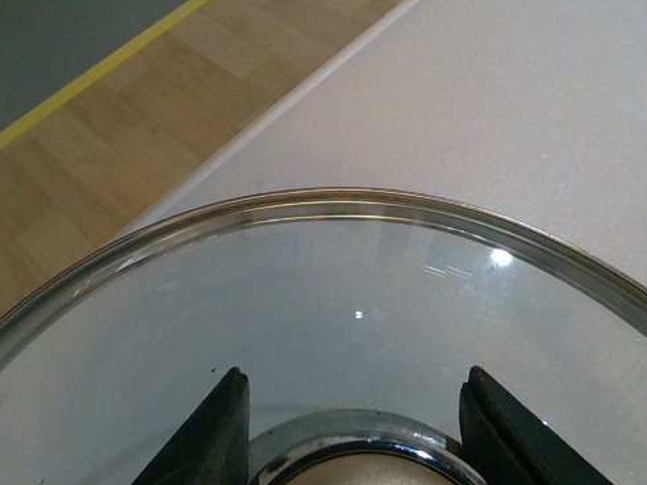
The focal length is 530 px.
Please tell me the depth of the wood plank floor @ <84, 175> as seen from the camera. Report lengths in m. ~1.266 m.
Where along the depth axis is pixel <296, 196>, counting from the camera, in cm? ~17.7 cm.
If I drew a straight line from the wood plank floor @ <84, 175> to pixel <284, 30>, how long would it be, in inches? ~27.0 in.
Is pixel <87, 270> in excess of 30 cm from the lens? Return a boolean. False
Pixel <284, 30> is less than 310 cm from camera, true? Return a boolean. True
